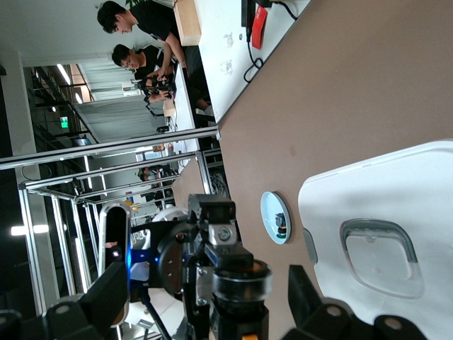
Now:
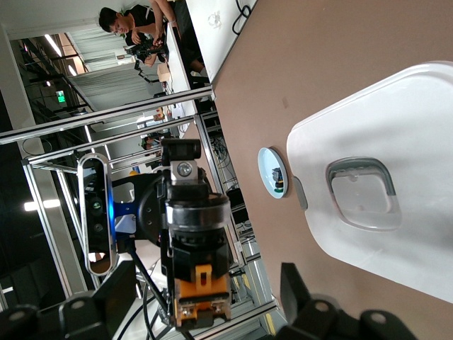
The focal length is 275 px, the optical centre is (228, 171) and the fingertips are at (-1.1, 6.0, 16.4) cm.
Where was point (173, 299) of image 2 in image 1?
out of view
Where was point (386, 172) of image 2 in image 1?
[407, 238]
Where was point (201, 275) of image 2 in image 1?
out of view
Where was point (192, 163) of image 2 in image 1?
[231, 228]
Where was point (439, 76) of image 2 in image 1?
out of view
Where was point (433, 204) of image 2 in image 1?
out of view
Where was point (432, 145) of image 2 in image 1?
out of view
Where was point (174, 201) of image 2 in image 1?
[220, 270]
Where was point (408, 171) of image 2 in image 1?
[431, 240]
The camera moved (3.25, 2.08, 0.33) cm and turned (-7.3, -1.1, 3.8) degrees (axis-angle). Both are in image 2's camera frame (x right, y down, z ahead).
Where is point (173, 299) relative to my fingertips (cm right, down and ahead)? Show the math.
In image 1: out of view, so can't triangulate
Estimated depth ≈ 16.6 cm
Right of the camera = (x − centre x) × depth ÷ focal length = (173 − 228) × 16.6 ÷ 275 = -3.3 cm
Down from the camera = (y − centre y) × depth ÷ focal length = (299 − 171) × 16.6 ÷ 275 = 7.7 cm
From the fingertips = (right, down, depth) − fingertips = (-3.3, 7.7, 16.6) − (-1.1, 6.0, 16.4) = (-2.2, 1.7, 0.2) cm
Between the fingers? no
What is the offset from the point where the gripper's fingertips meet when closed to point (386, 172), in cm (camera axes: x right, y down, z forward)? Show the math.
In image 1: (407, 238)
Lens distortion: small
Without the rotation = (407, 238) rotated by (7.3, 1.1, -3.8) degrees = (414, 190)
Shift in x = 414 − 386 = 28 px
Pixels from centre = 414 − 228 = 186 px
Depth = (focal length × move right − pixels from centre × move ahead) ÷ shift = (275 × 3.25 − 186 × 0.33) ÷ 28 = (893.75 − 61.38) ÷ 28 = 832.37 ÷ 28 = 29.7 cm
Right of the camera ≈ 17.2 cm
Down from the camera ≈ 0.1 cm
From the fingertips = (right, down, depth) − fingertips = (17.2, 0.1, 29.7) − (-1.1, 6.0, 16.4) = (18.3, -5.9, 13.3) cm
Between the fingers? no
